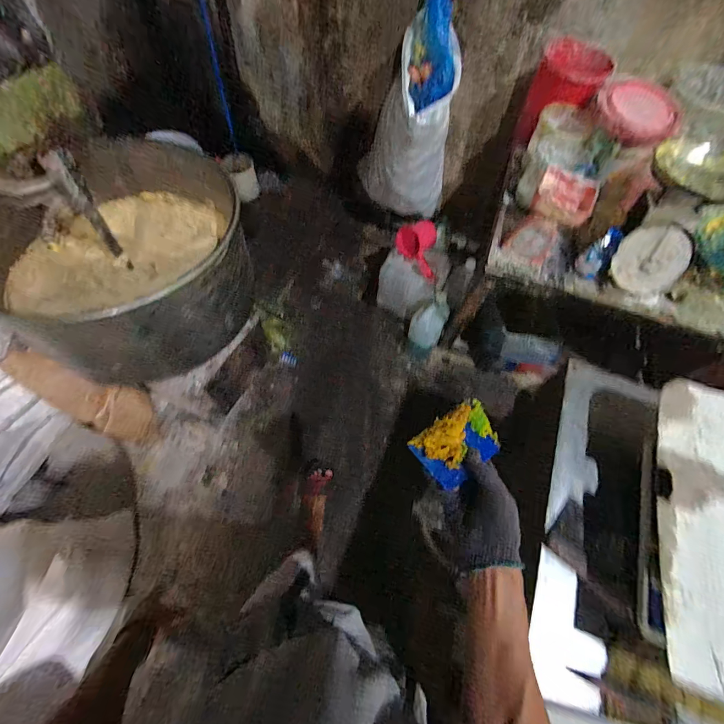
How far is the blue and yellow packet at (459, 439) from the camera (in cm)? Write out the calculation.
Edges: (423, 469), (488, 417)
Actual size ≈ 11.2 cm
Size in pixels = sqrt((488 - 423)^2 + (469 - 417)^2) = 83 px
Focal length ≈ 340 px
Distance = focal length * actual size / size in pixels = 340 * 11.2 / 83 = 45.9 cm
